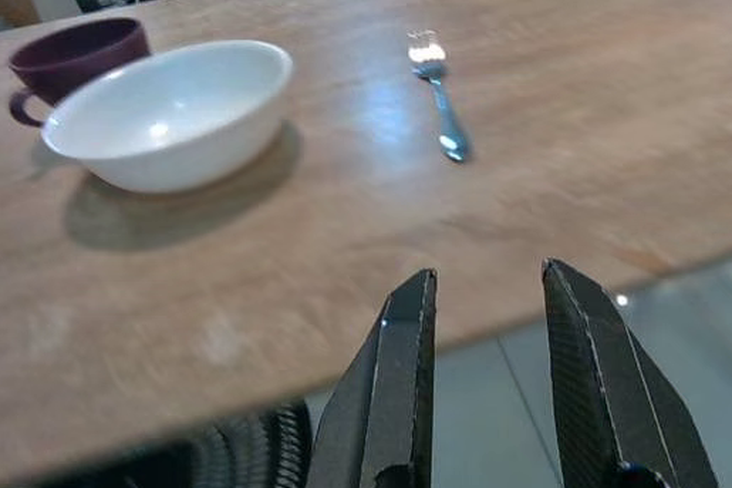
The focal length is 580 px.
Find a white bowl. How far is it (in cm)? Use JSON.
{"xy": [176, 118], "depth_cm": 39.2}
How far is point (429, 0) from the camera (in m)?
0.578
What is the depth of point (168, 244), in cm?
30.6
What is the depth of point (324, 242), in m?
0.287
